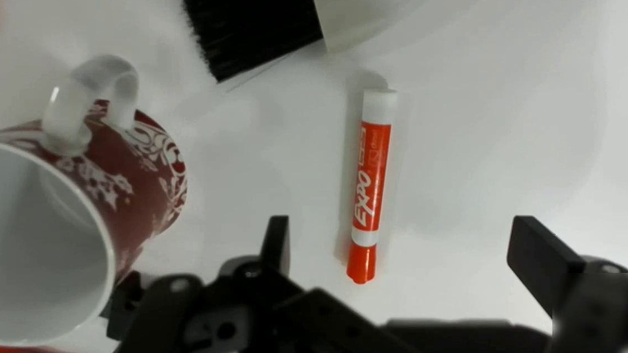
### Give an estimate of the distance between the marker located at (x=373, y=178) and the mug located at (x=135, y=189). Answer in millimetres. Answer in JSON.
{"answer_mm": 123}

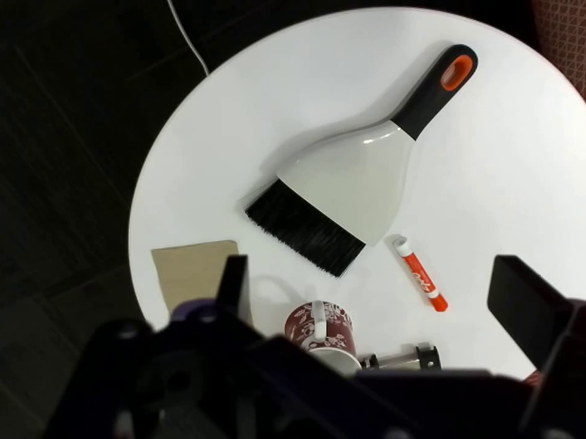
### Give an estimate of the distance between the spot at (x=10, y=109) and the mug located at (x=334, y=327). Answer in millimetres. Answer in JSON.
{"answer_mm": 1098}

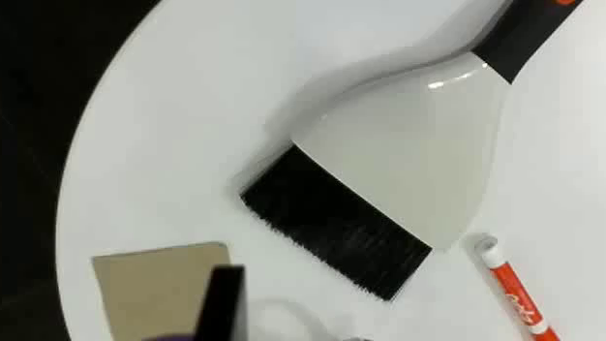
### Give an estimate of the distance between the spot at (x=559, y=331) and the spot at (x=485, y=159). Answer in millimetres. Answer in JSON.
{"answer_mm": 177}

